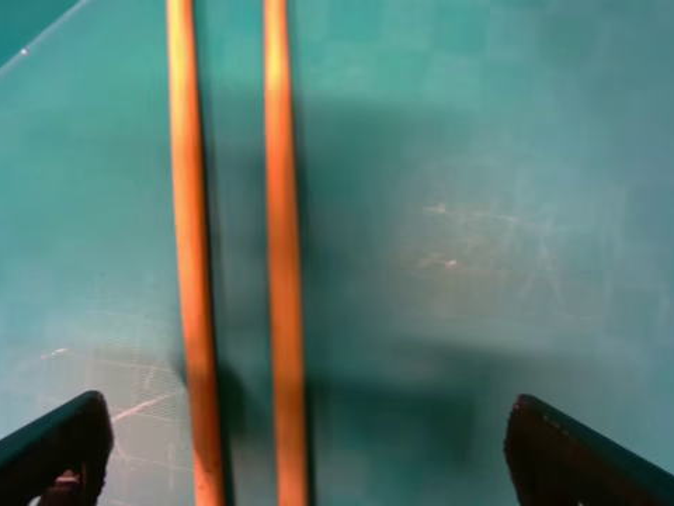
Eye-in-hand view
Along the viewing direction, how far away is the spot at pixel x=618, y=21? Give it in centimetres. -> 11.1
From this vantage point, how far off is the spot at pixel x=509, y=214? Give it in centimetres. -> 11.3
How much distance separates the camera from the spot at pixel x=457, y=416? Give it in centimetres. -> 11.5
